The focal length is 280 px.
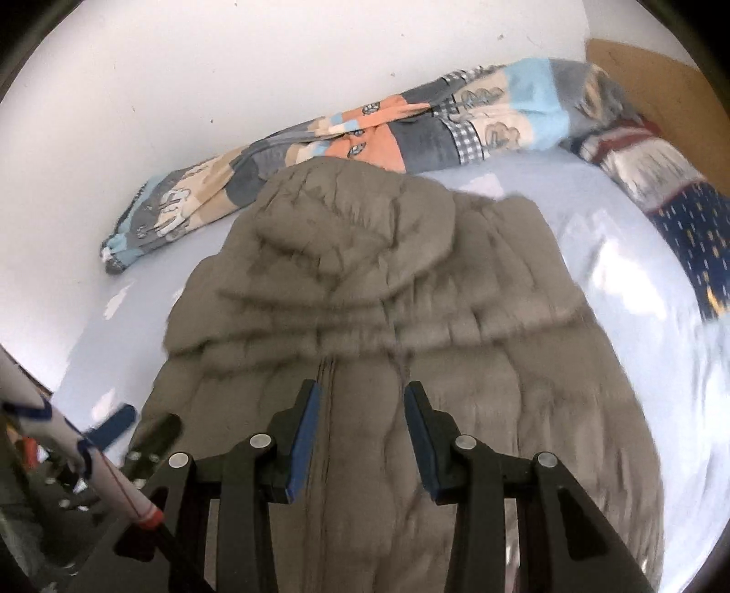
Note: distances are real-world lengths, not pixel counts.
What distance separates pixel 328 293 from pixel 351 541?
19.9 centimetres

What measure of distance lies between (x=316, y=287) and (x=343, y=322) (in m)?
0.04

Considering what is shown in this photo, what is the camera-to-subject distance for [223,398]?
0.25m

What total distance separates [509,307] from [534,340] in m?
0.04

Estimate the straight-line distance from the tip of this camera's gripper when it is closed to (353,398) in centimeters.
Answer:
9.3

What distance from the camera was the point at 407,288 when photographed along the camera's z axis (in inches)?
9.26

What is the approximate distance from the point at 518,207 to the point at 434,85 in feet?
1.68

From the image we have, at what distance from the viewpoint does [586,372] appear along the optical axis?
0.546 feet

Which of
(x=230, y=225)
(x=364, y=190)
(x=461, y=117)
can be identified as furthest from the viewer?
(x=230, y=225)

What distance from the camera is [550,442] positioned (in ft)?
0.49

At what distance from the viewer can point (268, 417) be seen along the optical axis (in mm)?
224

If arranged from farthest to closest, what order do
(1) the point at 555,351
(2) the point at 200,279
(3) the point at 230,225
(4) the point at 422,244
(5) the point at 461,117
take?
(3) the point at 230,225
(5) the point at 461,117
(2) the point at 200,279
(4) the point at 422,244
(1) the point at 555,351

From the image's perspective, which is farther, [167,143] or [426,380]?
[167,143]

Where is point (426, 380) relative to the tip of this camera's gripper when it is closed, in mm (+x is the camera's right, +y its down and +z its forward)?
(52, 15, 83)

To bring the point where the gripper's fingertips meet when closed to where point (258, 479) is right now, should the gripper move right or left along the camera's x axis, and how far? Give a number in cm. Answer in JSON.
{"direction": "left", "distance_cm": 2.8}

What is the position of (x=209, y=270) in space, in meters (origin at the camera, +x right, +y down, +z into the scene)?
(-0.215, -0.063, 0.360)

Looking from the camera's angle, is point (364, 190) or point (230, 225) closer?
point (364, 190)

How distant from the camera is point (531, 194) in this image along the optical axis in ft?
1.31

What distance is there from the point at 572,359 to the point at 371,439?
0.17 m

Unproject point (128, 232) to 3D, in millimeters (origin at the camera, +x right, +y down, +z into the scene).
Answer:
(-753, -269, 656)

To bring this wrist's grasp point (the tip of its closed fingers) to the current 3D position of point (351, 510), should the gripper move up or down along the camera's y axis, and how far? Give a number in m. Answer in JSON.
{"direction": "down", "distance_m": 0.100}

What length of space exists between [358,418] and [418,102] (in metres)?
0.70

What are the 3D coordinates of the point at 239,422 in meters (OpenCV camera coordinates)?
(-0.109, 0.099, 0.227)

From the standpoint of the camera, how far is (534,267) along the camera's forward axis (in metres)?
0.24

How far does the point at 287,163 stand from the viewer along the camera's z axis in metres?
0.56

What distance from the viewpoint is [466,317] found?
22.7cm
